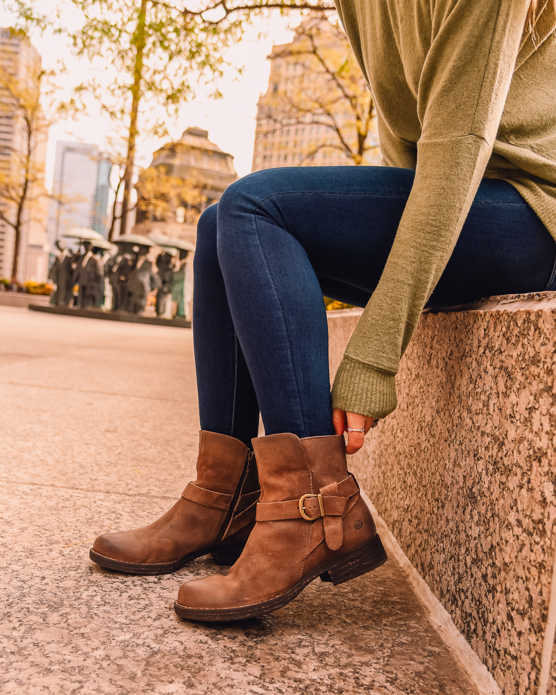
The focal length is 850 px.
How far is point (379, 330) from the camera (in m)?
1.047
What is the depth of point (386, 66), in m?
1.104
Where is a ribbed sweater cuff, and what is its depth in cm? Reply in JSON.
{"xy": [363, 389], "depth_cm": 104.7}
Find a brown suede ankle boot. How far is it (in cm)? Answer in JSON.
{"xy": [293, 534], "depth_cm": 105.3}
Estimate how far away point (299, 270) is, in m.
1.066
